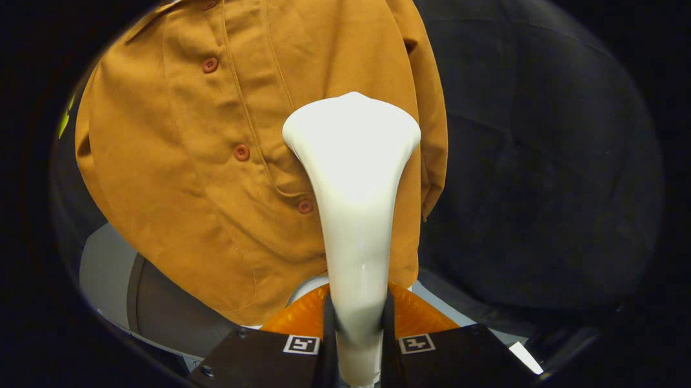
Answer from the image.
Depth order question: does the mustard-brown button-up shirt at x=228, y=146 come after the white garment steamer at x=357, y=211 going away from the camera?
yes

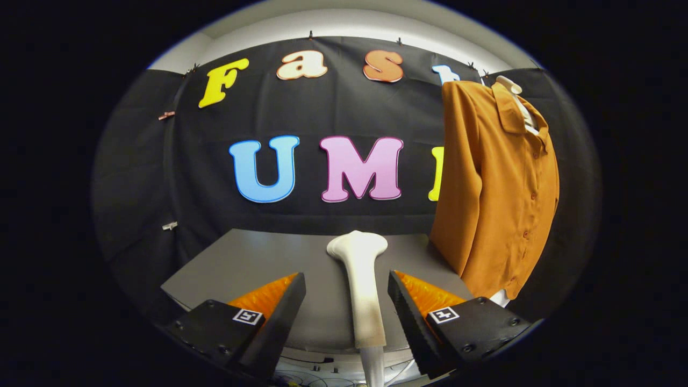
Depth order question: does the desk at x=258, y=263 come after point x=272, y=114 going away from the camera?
no

